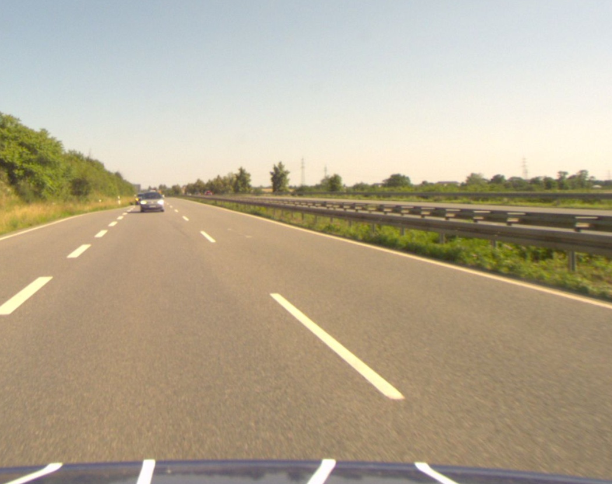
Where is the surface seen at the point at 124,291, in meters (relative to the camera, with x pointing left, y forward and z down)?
(3.07, 8.56, 0.87)

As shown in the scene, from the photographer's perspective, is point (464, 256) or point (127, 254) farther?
point (127, 254)

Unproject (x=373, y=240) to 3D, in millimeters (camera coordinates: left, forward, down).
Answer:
(-1569, 15648, -82)

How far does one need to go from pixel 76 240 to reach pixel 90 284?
9316 mm

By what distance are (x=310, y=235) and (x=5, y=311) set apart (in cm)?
1249

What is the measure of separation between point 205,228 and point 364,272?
12.0 meters

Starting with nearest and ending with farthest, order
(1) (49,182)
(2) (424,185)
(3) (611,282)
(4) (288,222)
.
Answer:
(3) (611,282) → (4) (288,222) → (1) (49,182) → (2) (424,185)

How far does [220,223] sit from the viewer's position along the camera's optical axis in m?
24.4

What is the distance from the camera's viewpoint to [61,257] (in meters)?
12.8

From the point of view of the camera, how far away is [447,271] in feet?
35.9

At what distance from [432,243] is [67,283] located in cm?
942

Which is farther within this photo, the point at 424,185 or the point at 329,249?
the point at 424,185

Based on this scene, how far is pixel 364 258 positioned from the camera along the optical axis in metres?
12.7

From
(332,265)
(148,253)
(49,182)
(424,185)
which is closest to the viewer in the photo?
(332,265)

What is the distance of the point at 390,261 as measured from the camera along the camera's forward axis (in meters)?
12.4

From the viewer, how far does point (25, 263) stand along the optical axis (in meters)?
11.7

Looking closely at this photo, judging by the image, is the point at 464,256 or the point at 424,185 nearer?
the point at 464,256

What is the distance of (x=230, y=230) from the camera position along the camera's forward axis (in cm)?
2035

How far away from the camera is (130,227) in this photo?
23261 millimetres

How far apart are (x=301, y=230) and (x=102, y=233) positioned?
7822mm

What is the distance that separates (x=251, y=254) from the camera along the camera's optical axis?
1315 centimetres

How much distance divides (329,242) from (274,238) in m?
2.04

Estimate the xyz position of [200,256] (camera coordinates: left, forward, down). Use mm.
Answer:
(2636, 12889, 368)
